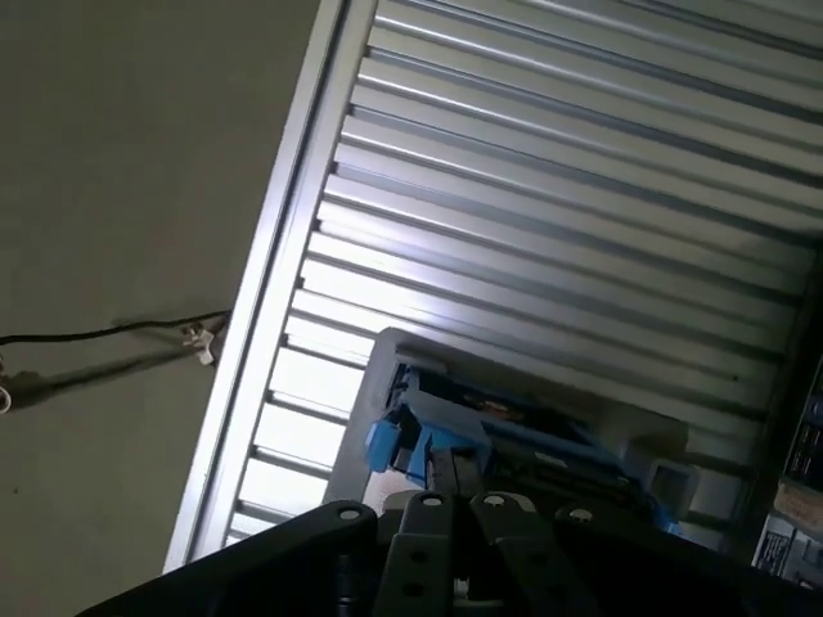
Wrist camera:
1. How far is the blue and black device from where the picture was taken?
Roughly 203 mm.
